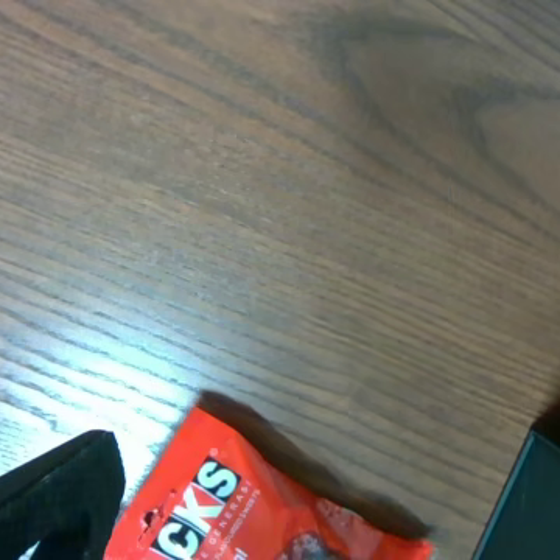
Query: how much further forward from the fingertips to the red packet
(1) 350 millimetres
(2) 111 millimetres
(3) 197 millimetres
(4) 63 millimetres
Result: 2
Query: which direction should the robot hand go, and how much, to face the red packet straight on
(1) left by 69 millimetres; up by 148 millimetres
(2) right by 69 millimetres; down by 148 millimetres
(3) left by 69 millimetres; down by 148 millimetres
(4) right by 69 millimetres; up by 148 millimetres
Result: 3
